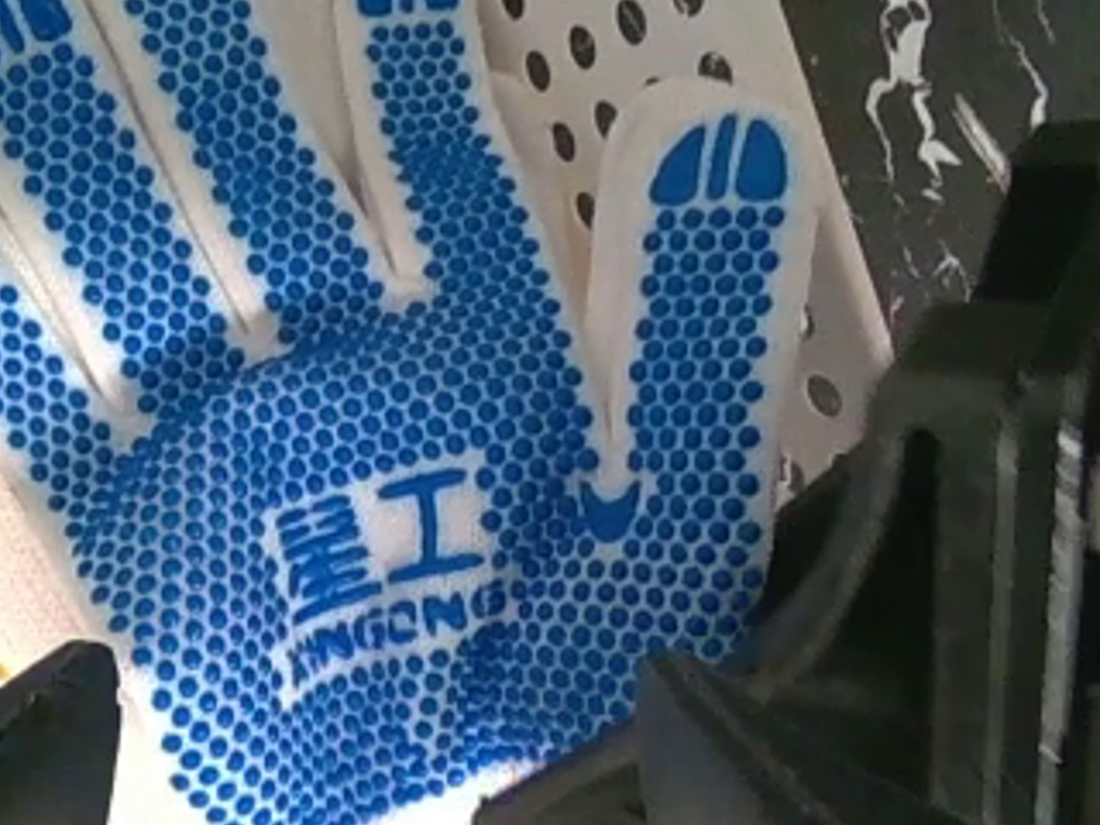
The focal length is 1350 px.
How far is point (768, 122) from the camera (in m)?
0.213
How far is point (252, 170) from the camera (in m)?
0.239
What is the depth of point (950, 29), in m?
0.345
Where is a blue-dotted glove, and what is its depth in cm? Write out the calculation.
Position in the image: (383, 510)
Edge pixels: (76, 570), (784, 153)
Size in the image = sqrt((784 - 76)^2 + (570 - 153)^2) = 822 px
Real size: about 13.1 cm
Depth = focal length * real size / size in the image = 1350 * 13.1 / 822 = 21.5 cm
